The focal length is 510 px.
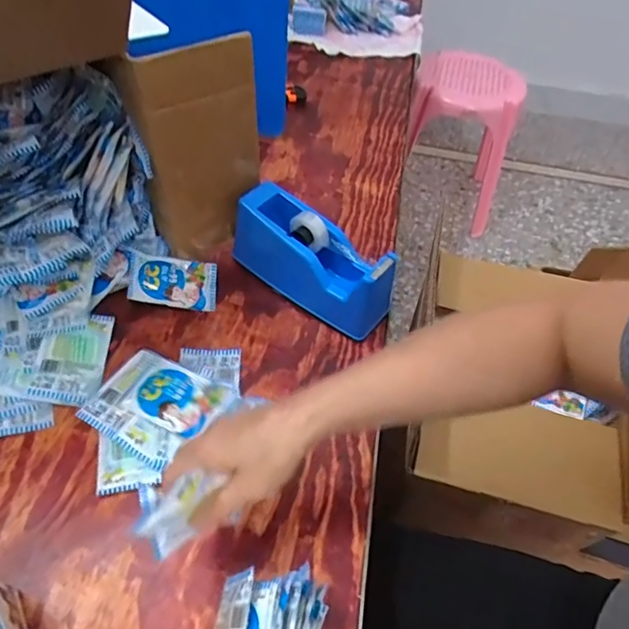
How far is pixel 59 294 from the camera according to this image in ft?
1.781

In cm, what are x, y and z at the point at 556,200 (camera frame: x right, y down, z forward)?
(93.9, -44.4, 196.9)

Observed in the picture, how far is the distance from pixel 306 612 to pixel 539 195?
196.1 cm

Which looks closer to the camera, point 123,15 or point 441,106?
point 123,15

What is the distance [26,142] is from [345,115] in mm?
614

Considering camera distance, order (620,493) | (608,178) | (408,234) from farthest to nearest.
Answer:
(608,178) → (408,234) → (620,493)

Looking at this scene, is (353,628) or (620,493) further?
(620,493)

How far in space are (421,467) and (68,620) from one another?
1.261 ft

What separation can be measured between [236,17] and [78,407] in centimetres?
61.3

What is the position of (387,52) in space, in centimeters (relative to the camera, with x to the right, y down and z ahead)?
(16.8, -60.2, 116.8)

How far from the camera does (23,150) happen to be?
1.636ft

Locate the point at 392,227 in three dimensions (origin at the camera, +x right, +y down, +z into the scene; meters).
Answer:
(0.115, -0.129, 0.749)

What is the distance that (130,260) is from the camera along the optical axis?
2.030ft

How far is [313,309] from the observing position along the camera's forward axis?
61.7 centimetres

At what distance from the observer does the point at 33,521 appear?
1.507 feet

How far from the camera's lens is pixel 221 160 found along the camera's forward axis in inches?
23.02

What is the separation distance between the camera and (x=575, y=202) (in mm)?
1951

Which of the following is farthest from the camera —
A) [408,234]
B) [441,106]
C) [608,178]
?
[608,178]

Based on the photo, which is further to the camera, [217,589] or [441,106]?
[441,106]

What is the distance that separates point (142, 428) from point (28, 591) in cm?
15.5

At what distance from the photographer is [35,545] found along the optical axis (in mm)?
447

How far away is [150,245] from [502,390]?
461 mm

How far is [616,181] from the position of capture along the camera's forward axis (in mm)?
2025
